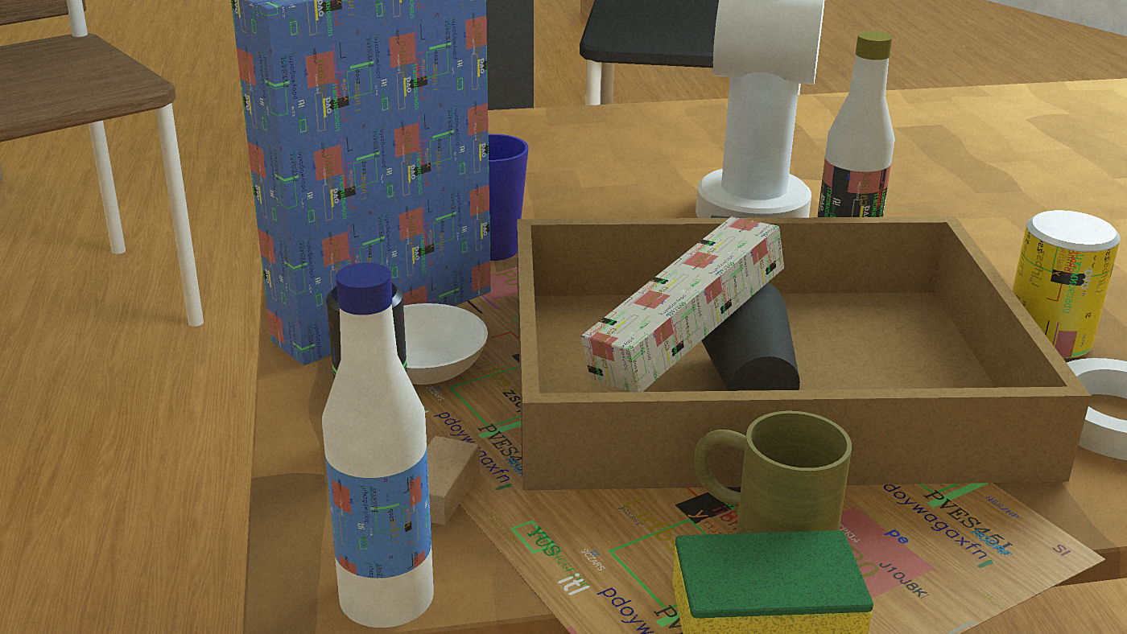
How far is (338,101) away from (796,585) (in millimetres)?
501

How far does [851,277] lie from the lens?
1152 millimetres

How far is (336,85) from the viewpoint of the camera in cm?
95.7

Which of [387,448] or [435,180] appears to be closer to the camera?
[387,448]

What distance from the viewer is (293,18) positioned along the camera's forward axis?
909 millimetres

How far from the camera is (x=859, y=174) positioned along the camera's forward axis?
44.40 inches

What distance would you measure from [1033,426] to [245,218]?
2.154 m

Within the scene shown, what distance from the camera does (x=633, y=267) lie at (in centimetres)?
113.6

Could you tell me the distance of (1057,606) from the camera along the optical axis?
5.591 ft

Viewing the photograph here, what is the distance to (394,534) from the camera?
741 millimetres

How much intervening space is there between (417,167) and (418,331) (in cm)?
13.9

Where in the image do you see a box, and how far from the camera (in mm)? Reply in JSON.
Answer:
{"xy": [450, 475], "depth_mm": 869}

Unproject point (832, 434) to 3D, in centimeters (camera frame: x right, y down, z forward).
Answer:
(17.9, 7.9, 83.2)

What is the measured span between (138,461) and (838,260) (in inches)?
49.82

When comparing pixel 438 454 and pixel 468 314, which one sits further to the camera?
pixel 468 314

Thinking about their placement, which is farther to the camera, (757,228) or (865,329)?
(865,329)

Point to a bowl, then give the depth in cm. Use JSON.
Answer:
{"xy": [441, 341], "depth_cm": 106.3}

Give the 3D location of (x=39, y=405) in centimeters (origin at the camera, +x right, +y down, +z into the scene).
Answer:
(-88.1, 14.8, 209.8)

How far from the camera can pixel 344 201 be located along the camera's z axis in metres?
1.003
